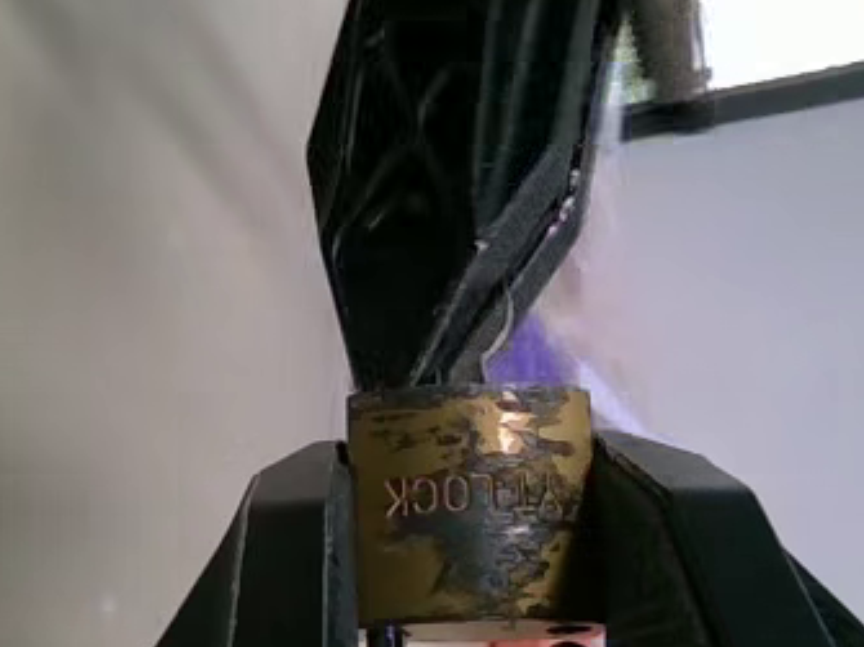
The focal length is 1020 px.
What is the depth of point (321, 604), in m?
0.072
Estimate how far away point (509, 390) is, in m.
0.094
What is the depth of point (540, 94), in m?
0.104
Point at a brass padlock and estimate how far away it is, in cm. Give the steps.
Location: (468, 540)
Edges: (468, 388), (475, 622)
Size in pixels = √((475 − 468)² + (622 − 388)²) = 234 px
Real size ≈ 2.1 cm
Depth = focal length × real size / size in pixels = 1020 × 2.1 / 234 = 9.2 cm
